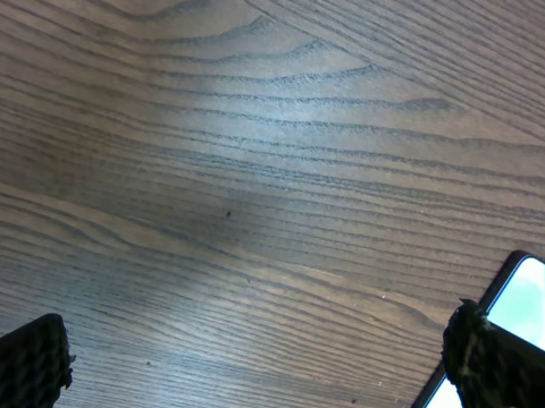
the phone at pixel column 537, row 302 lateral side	Right.
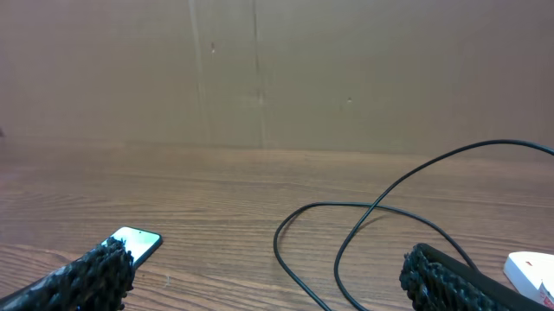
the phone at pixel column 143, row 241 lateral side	Left.
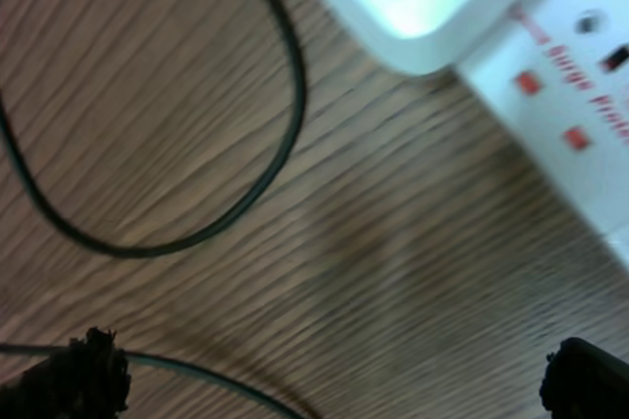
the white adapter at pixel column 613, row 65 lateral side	Right.
